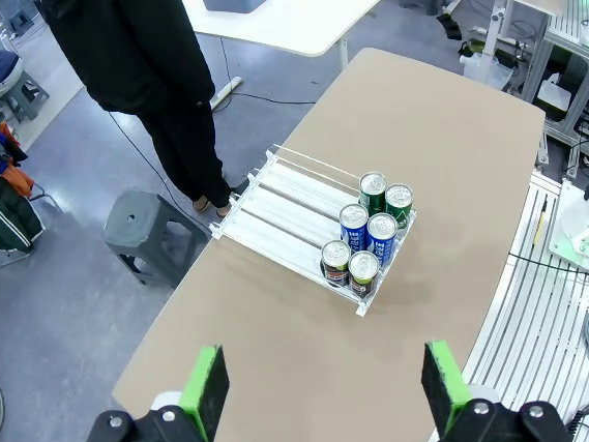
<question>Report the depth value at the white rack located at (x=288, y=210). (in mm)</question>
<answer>Approximately 823 millimetres.</answer>
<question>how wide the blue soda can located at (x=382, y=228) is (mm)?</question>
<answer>Approximately 45 millimetres.</answer>
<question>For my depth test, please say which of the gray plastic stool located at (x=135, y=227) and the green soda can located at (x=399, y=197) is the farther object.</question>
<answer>The gray plastic stool.</answer>
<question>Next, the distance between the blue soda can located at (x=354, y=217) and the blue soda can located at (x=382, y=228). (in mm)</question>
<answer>Approximately 52 millimetres.</answer>
